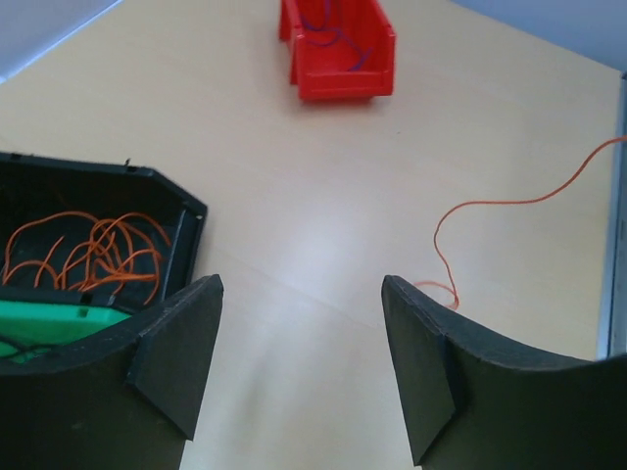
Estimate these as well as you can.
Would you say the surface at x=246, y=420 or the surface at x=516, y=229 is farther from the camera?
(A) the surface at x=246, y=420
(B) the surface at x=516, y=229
B
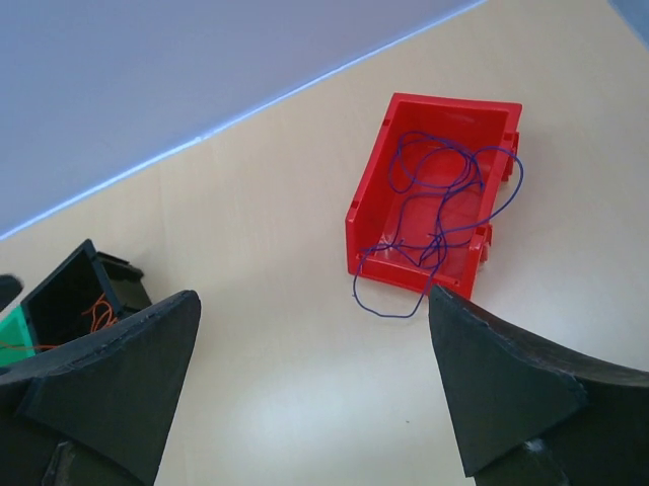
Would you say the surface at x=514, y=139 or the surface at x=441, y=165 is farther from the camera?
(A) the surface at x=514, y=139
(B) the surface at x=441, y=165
B
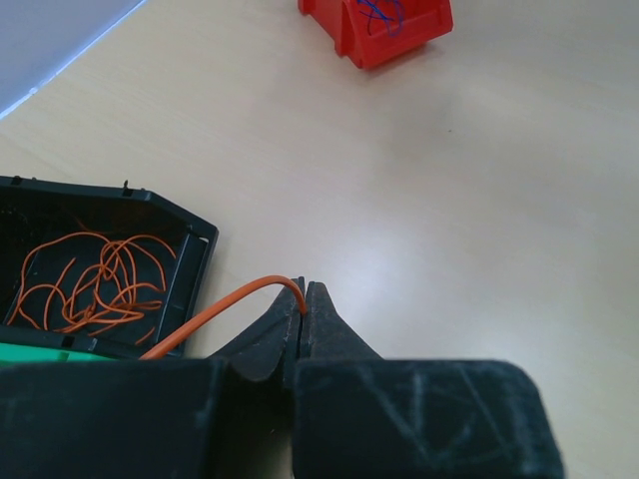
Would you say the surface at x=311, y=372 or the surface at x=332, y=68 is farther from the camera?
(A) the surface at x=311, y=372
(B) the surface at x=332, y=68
B
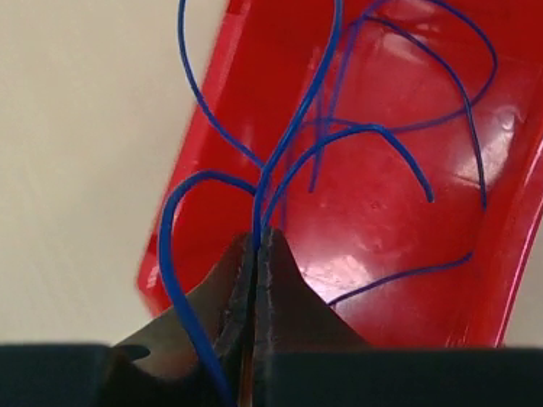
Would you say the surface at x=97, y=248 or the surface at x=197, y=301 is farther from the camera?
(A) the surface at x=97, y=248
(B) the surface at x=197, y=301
A
